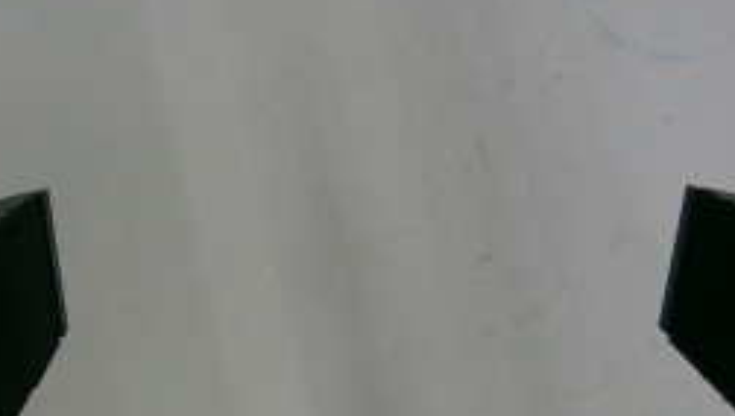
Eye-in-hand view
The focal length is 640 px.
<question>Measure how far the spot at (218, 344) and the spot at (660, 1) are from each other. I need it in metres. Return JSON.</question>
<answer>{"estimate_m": 0.228}</answer>
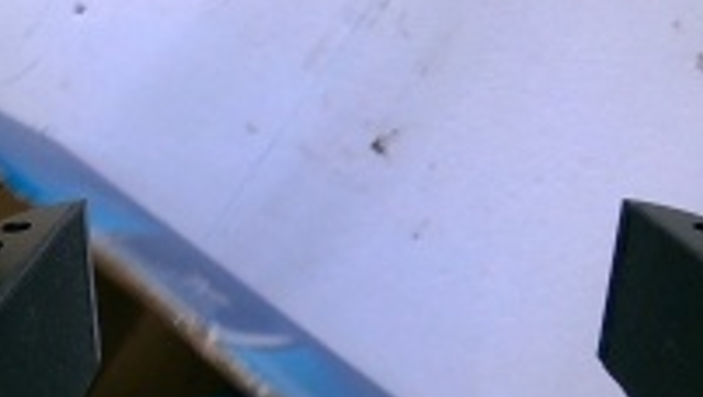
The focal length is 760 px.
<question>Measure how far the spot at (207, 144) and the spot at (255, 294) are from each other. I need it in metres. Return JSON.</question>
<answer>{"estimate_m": 0.071}</answer>
